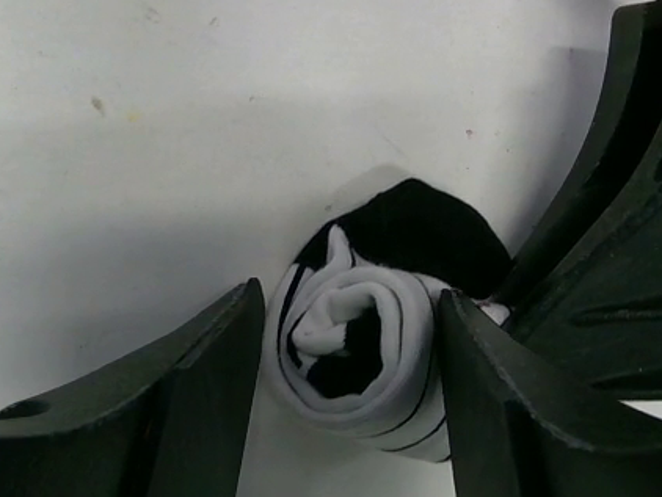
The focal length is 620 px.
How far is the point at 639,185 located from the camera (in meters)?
0.149

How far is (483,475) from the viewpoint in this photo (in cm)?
8.7

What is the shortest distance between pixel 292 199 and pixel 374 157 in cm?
2.8

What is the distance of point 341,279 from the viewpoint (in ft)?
0.506

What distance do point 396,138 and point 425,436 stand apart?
82 millimetres

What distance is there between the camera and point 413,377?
0.465 feet

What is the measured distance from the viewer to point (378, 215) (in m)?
0.171

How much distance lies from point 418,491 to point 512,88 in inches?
5.17

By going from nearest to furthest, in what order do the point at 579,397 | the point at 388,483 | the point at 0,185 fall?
1. the point at 579,397
2. the point at 0,185
3. the point at 388,483

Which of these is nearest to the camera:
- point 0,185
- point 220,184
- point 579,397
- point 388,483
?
point 579,397

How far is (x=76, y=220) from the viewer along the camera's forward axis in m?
0.135

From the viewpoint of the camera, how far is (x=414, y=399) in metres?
0.145

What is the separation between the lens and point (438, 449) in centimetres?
16.1

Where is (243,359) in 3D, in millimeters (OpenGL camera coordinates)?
(-18, -23, -129)

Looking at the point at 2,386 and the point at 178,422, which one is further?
the point at 2,386

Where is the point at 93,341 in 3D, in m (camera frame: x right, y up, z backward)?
(-0.052, -0.020, -0.138)

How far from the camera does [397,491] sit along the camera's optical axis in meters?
0.183

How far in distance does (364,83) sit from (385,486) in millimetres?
116

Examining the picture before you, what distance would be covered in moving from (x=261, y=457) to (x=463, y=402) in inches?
2.81

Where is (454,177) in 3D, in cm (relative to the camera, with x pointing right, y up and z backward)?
(3.8, 2.2, -18.7)

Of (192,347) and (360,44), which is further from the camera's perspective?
(360,44)

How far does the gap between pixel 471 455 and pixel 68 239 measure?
93 mm
